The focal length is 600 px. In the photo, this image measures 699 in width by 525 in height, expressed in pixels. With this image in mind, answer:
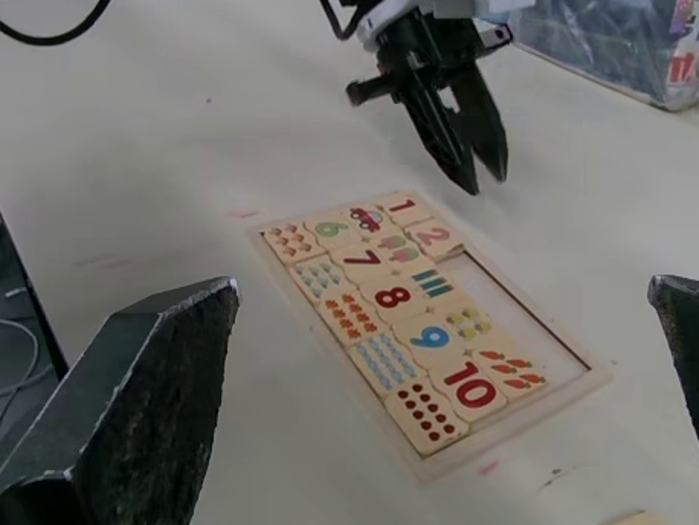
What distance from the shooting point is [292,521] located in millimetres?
244

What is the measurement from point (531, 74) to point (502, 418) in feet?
1.536

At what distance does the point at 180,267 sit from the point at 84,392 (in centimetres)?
30.5

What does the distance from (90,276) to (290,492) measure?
0.592 ft

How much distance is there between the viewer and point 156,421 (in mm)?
72

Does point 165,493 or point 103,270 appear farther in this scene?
point 103,270

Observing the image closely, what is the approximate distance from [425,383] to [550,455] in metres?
0.068

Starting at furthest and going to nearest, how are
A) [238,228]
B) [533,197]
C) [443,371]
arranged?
[533,197]
[238,228]
[443,371]

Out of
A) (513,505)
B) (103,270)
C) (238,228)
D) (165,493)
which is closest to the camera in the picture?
(165,493)

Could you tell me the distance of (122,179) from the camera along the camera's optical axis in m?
0.431

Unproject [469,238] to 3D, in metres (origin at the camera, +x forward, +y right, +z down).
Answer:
(0.399, 0.081, -0.016)

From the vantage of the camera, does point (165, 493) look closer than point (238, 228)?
Yes

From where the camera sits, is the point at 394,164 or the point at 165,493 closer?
the point at 165,493

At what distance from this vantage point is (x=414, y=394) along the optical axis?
0.293 metres

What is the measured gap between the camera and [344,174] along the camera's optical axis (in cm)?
45.3

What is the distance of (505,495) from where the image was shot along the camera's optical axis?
25.6 centimetres

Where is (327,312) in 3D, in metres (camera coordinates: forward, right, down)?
(0.334, -0.012, 0.028)

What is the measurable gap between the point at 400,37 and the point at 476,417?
8.71 inches

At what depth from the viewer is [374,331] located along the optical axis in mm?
324

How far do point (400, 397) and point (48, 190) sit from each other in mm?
286

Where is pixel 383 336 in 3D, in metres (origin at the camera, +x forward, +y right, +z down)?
(0.322, 0.019, 0.040)

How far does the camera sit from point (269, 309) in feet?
1.109

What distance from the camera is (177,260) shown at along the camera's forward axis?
1.205 feet
